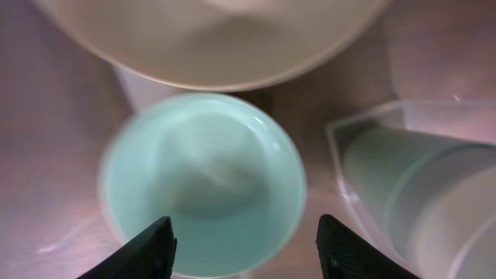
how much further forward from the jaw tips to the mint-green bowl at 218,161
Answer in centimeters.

10.0 cm

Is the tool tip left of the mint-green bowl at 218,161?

No

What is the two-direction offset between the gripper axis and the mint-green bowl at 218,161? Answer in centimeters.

2.4 cm to the left, then 3.0 cm down

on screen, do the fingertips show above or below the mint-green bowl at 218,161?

Below

